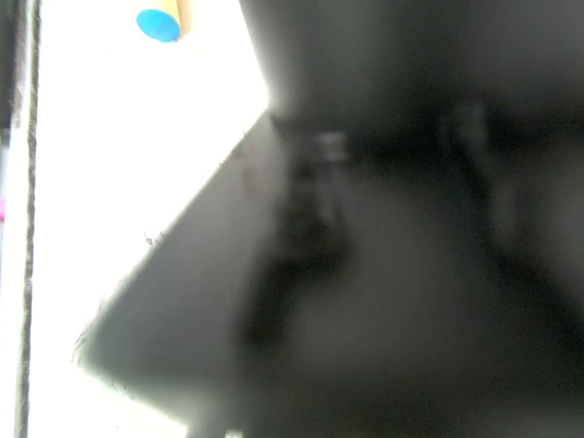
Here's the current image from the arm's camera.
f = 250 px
**Question:** Is the gap between the camera and point <118, 254> smaller than 300mm?
**Answer:** Yes.

**Question:** How far is point <30, 342> from me, looking through this camera? A rough figure will do.
**Answer:** Its depth is about 142mm.

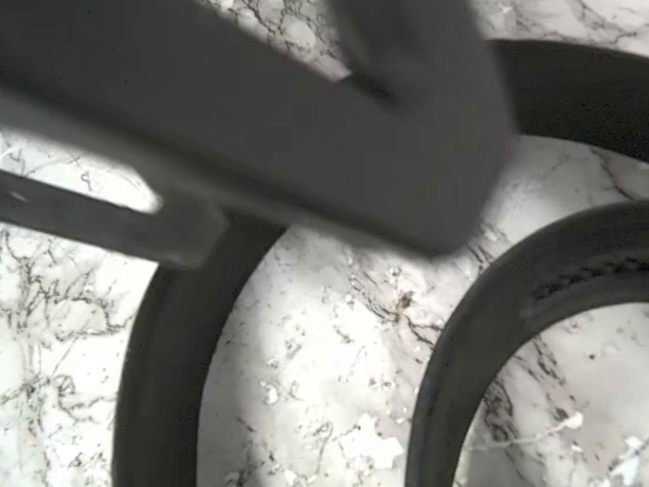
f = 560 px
**Question:** Is the gap between the camera and point <565, 407> smaller than 56mm?
**Answer:** No.

**Question:** How far is point <125, 381> from me, looking through this camera? A rough figure will do.
**Answer:** Its depth is about 152mm.

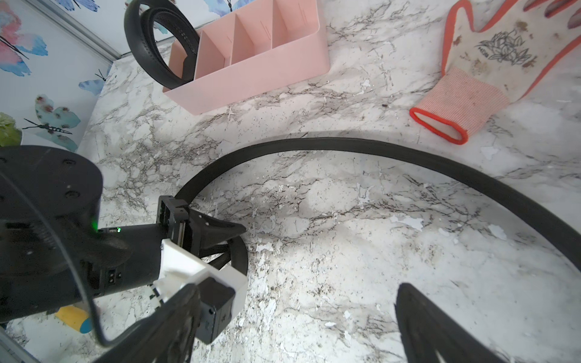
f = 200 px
**Question:** Is the gap between the camera and point <445, 248> smaller than 500mm?
**Answer:** Yes.

**Question:** How far is point <309, 191> from me, looking through this camera? A rough figure will do.
**Answer:** Its depth is about 284mm.

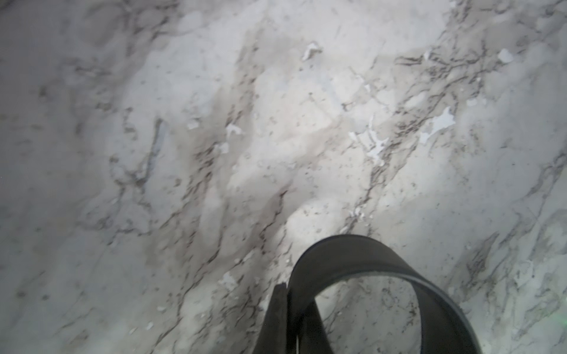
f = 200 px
**Question:** Is the gap between the camera and point <415, 229> smaller than 300mm?
**Answer:** Yes.

**Question:** How far is point <345, 334> from me, looking through this camera? A rough figure will do.
**Answer:** Its depth is about 137mm.

